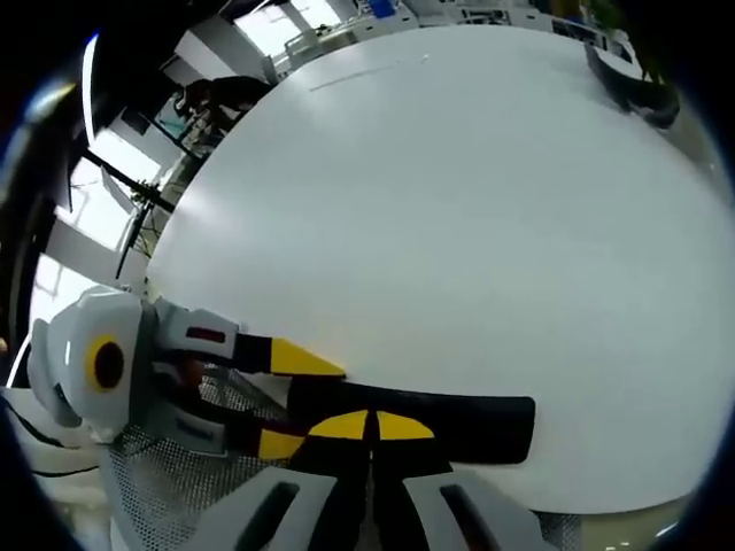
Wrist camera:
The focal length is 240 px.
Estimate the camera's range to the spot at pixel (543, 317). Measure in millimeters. 103 mm
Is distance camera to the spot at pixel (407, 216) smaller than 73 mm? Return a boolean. false
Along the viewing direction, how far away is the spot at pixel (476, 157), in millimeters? 162 mm
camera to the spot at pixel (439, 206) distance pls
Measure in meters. 0.158 m
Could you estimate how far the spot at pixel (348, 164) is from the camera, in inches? 8.7 in
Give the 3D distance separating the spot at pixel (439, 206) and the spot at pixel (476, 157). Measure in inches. 2.5 in
